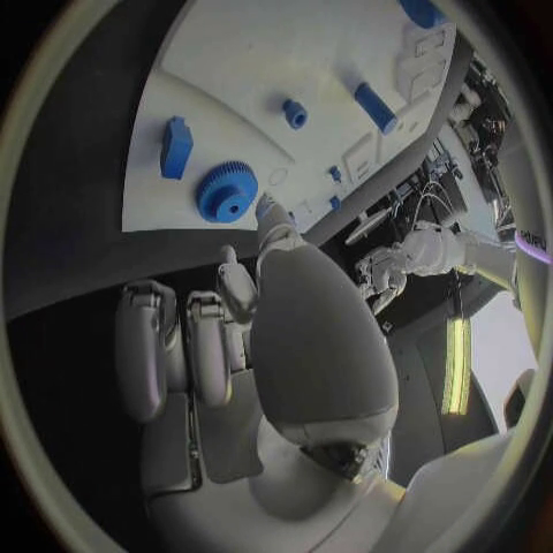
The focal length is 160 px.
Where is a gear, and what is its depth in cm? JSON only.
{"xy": [226, 191], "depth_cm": 12.0}
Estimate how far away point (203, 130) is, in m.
0.08
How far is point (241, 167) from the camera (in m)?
0.12
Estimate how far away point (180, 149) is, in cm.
6.2
